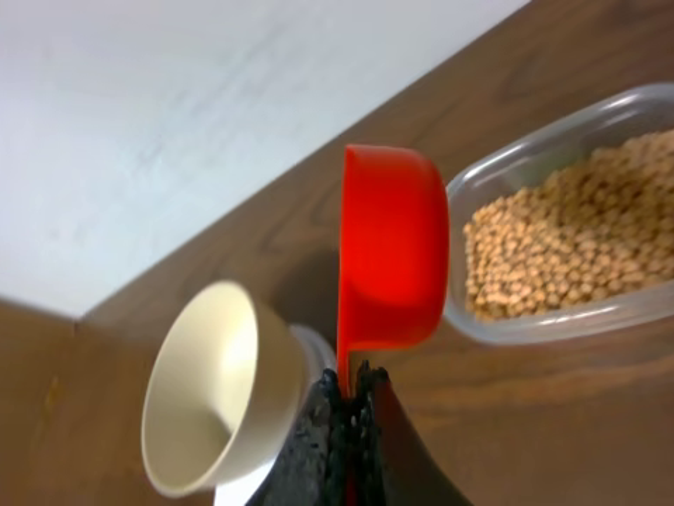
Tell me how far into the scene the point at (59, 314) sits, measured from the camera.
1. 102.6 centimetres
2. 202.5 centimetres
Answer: 1
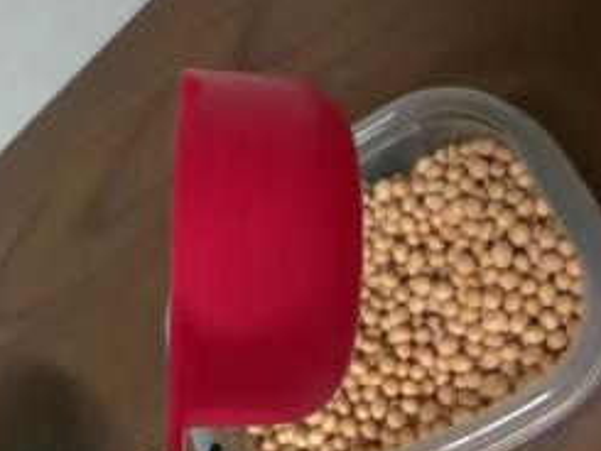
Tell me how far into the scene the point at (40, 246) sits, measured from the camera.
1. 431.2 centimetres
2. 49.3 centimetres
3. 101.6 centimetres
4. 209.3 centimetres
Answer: 2
